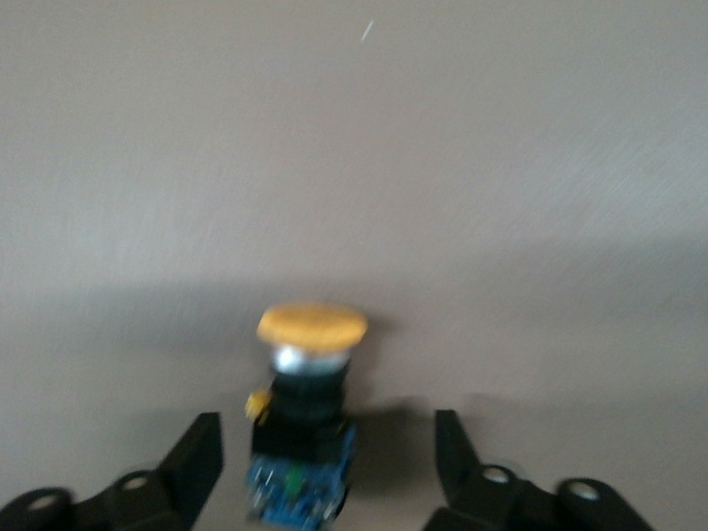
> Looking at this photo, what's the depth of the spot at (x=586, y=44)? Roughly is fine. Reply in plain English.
The camera is 0.15 m from the spot at (x=586, y=44).
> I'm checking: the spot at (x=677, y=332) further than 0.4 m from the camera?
No
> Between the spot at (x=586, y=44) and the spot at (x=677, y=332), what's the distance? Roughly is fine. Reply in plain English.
Close to 0.11 m.
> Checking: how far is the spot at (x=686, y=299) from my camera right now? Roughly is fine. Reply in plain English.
Roughly 0.15 m.
